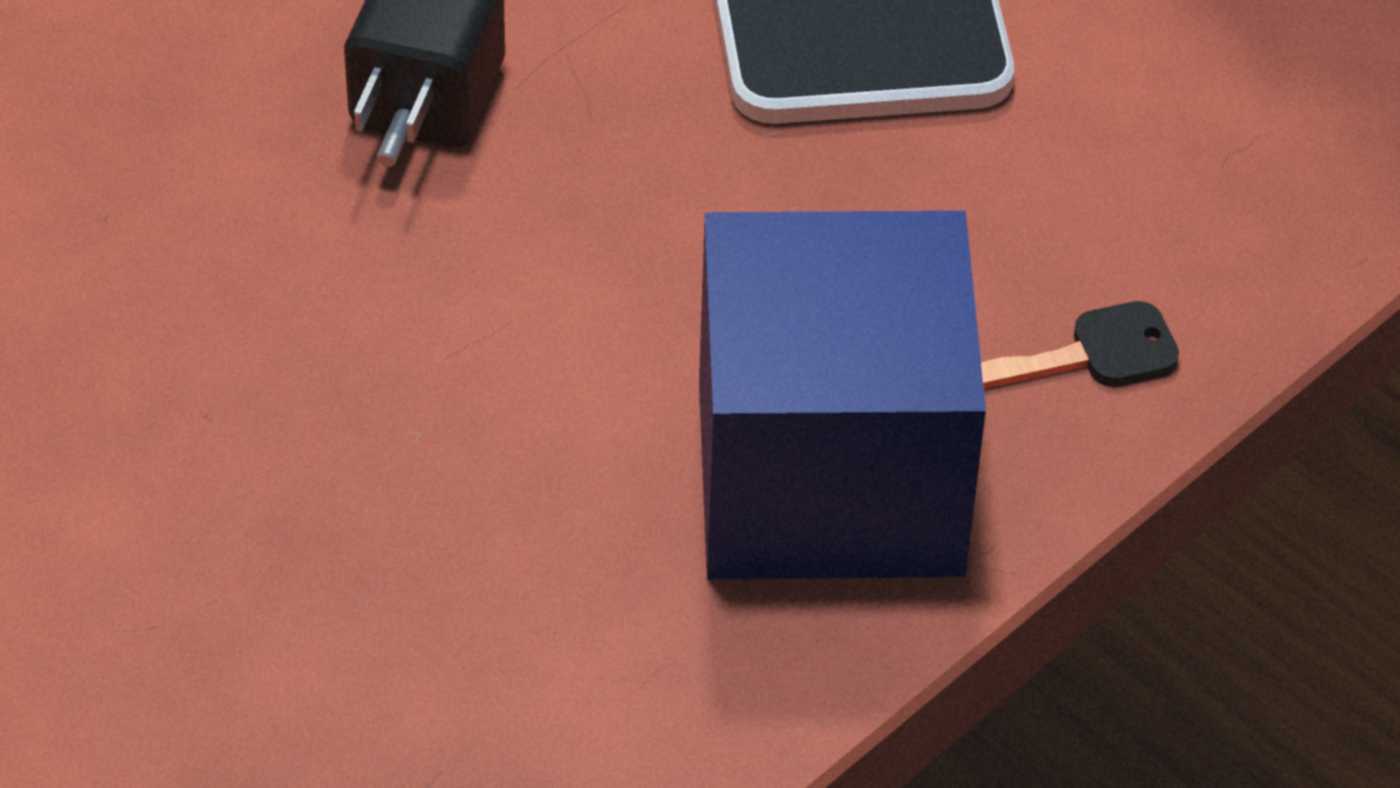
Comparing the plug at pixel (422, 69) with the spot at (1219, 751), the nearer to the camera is the plug at pixel (422, 69).
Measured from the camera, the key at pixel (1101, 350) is 34.6 inches away.
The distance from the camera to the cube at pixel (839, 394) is 31.5 inches.
